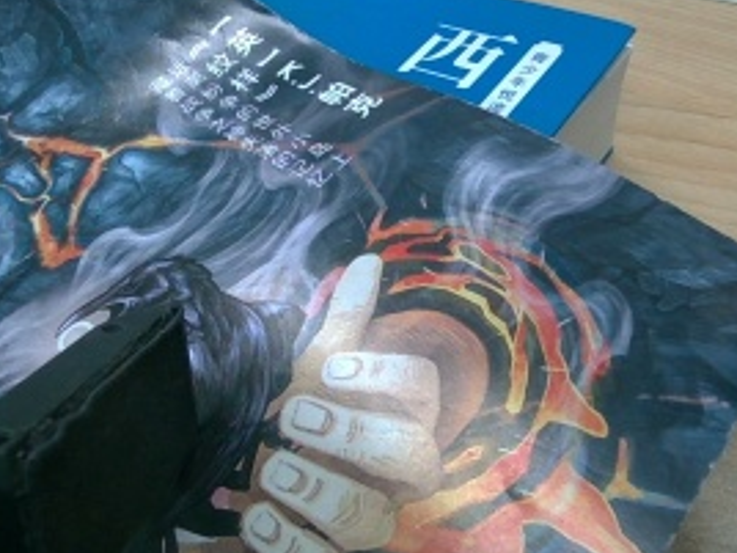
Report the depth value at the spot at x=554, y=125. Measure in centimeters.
It's roughly 13.2 cm from the lens.

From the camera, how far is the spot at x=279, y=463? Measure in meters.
Roughly 0.082 m.

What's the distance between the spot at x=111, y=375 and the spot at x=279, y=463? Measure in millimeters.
The distance is about 26 mm.

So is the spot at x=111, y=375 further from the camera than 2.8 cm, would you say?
yes

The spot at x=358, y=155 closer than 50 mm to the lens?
no

